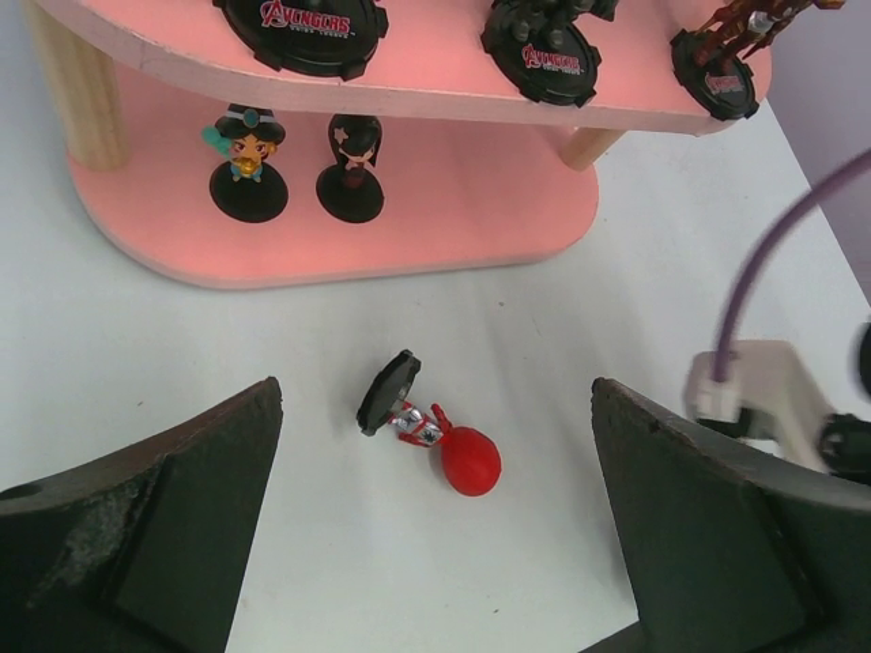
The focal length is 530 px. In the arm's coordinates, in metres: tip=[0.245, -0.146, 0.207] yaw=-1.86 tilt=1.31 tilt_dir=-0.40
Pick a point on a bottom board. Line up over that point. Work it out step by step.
Bottom board: at (482, 193)
Going straight down, the gripper lands at: (308, 482)
Offset right in the image ≈ 0.108 m
Offset up in the image ≈ 0.219 m
Image right, in the arm's axes = (cos(yaw), sin(yaw)) = (cos(-1.86), sin(-1.86)) = (-0.285, -0.958)
Image up, in the arm's axes = (-sin(yaw), cos(yaw)) = (0.958, -0.285)
Move = offset right * image right + offset up * image up = 0.108 * (-0.285, -0.958) + 0.219 * (0.958, -0.285) = (0.179, -0.166) m
Goal = tip + move = (0.245, -0.146) + (0.179, -0.166) = (0.424, -0.312) m
Length of the move = sqrt(0.179^2 + (-0.166)^2) = 0.244 m
Lined up to begin with (within 0.02 m)? 0.244 >= 0.02, so no
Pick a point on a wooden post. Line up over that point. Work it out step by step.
Wooden post: at (79, 74)
Going straight down, the gripper lands at: (308, 482)
Offset right in the image ≈ -0.137 m
Offset up in the image ≈ 0.160 m
Image right, in the arm's axes = (cos(yaw), sin(yaw)) = (cos(-1.86), sin(-1.86)) = (-0.285, -0.958)
Image up, in the arm's axes = (-sin(yaw), cos(yaw)) = (0.958, -0.285)
Move = offset right * image right + offset up * image up = -0.137 * (-0.285, -0.958) + 0.160 * (0.958, -0.285) = (0.192, 0.086) m
Goal = tip + move = (0.245, -0.146) + (0.192, 0.086) = (0.437, -0.060) m
Length of the move = sqrt(0.192^2 + 0.086^2) = 0.210 m
Lined up to begin with (within 0.02 m)? 0.210 >= 0.02, so no
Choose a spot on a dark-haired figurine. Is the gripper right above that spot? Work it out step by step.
Dark-haired figurine: at (349, 189)
Going straight down, the gripper lands at: (308, 482)
Offset right in the image ≈ 0.004 m
Offset up in the image ≈ 0.188 m
Image right, in the arm's axes = (cos(yaw), sin(yaw)) = (cos(-1.86), sin(-1.86)) = (-0.285, -0.958)
Image up, in the arm's axes = (-sin(yaw), cos(yaw)) = (0.958, -0.285)
Move = offset right * image right + offset up * image up = 0.004 * (-0.285, -0.958) + 0.188 * (0.958, -0.285) = (0.179, -0.057) m
Goal = tip + move = (0.245, -0.146) + (0.179, -0.057) = (0.424, -0.203) m
Length of the move = sqrt(0.179^2 + (-0.057)^2) = 0.188 m
Lined up (within 0.02 m)? 0.188 >= 0.02, so no
